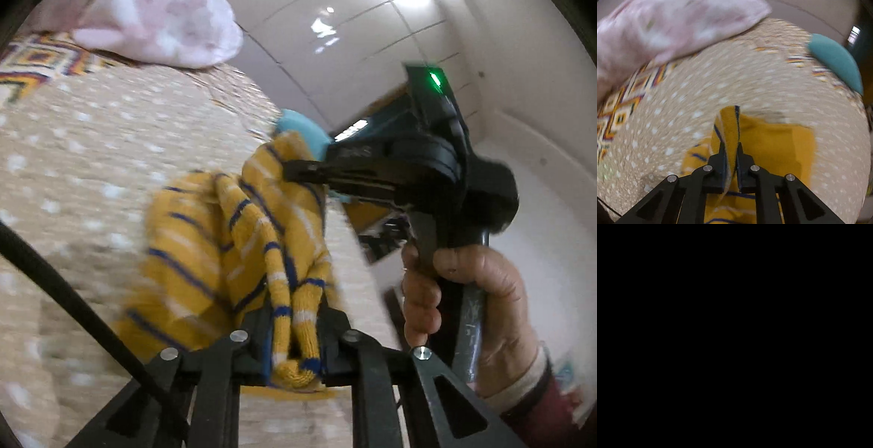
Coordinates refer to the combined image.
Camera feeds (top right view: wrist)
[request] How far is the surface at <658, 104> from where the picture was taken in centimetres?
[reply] 22.4
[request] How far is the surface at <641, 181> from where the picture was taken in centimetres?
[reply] 13.5
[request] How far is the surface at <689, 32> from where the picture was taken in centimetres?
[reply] 28.8
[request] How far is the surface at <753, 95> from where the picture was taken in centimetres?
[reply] 26.6
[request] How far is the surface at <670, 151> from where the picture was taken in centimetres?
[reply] 17.9
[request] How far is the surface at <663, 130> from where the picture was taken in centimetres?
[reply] 19.6
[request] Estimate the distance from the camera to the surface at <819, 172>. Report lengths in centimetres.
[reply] 17.7
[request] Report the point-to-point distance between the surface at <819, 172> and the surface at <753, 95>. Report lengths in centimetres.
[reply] 23.7
